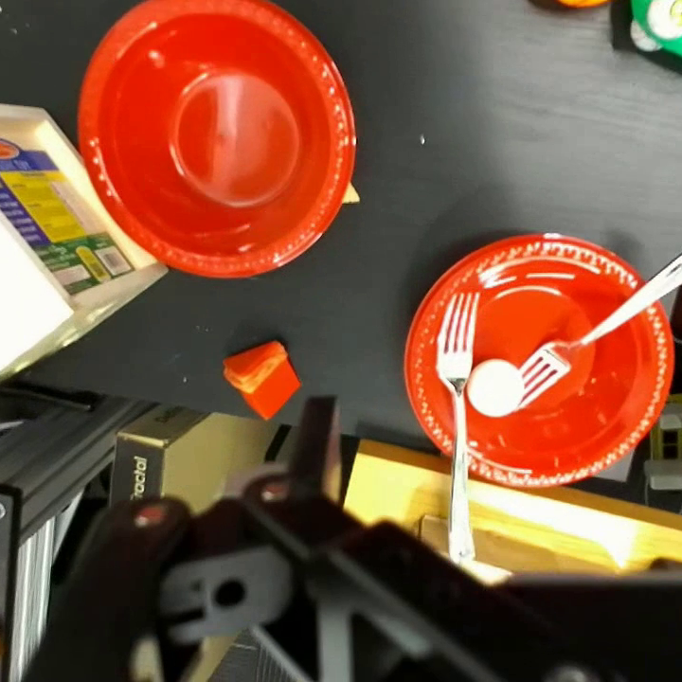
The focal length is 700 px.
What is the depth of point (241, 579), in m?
0.114
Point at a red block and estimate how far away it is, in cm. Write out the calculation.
Location: (261, 380)
Edges: (243, 350), (288, 399)
Apparent size = sqrt((288 - 243)^2 + (399 - 350)^2) = 67 px
Real size ≈ 4.8 cm
Distance = focal length * real size / apparent size = 700 * 4.8 / 67 = 50.1 cm
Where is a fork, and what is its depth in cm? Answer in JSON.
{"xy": [457, 364], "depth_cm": 46.7}
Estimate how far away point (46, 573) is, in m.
0.554
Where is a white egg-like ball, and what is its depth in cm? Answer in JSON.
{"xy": [495, 388], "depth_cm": 49.4}
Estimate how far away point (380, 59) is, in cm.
46.5
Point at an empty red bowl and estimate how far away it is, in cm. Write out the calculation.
Location: (225, 132)
Edges: (79, 139), (355, 139)
Apparent size = 355 - 79 = 276 px
Real size ≈ 17.5 cm
Distance = focal length * real size / apparent size = 700 * 17.5 / 276 = 44.4 cm
